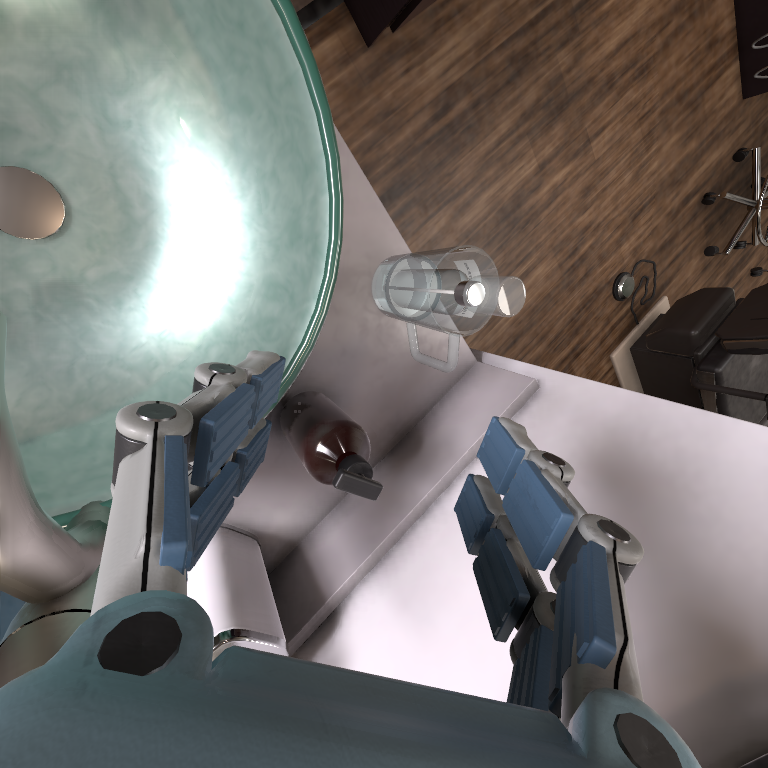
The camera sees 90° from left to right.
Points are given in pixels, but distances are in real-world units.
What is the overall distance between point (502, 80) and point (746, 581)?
1.725m

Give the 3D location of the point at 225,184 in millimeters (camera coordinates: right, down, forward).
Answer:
(-145, -182, 351)

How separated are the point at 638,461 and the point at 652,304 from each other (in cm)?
229.7

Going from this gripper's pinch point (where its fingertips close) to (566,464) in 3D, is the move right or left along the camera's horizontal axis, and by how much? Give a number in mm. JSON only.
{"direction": "right", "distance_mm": 64}

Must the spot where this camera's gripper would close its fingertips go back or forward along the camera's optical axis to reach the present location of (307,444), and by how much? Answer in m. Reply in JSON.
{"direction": "forward", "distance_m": 0.234}

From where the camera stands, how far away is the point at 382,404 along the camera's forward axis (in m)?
0.542

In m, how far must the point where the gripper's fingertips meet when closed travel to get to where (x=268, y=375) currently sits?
0.049

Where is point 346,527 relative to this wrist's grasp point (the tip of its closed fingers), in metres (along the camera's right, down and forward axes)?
(-0.046, 0.161, 0.359)

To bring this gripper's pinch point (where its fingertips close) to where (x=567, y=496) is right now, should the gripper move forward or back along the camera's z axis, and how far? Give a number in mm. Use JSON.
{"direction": "back", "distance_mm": 38}

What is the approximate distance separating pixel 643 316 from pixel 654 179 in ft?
2.305

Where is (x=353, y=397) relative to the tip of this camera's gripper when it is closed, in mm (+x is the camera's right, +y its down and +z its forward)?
(-38, -9, 372)

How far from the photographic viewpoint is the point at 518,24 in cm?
140.0

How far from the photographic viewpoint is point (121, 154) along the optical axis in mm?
339

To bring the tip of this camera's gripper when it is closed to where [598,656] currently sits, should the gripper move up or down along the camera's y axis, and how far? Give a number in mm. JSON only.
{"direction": "down", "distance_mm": 18}

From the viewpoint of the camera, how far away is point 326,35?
1.136m

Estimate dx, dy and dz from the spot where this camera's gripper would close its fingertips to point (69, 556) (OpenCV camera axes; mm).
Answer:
(-153, 59, 45)

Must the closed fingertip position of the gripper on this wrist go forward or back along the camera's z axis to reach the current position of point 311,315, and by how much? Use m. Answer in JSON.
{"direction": "forward", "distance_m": 0.180}

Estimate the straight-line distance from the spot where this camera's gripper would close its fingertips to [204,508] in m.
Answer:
0.063

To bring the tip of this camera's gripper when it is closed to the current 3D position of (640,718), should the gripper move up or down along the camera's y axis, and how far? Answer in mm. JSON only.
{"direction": "down", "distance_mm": 17}

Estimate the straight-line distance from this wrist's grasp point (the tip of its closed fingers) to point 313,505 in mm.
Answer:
421
